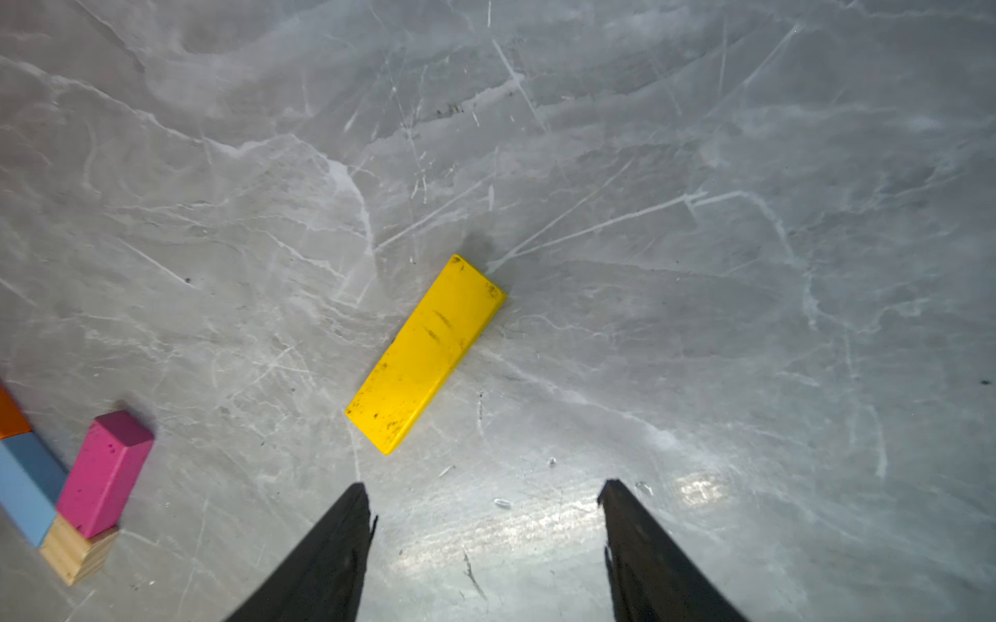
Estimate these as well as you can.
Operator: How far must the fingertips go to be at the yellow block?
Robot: around 7.6 cm
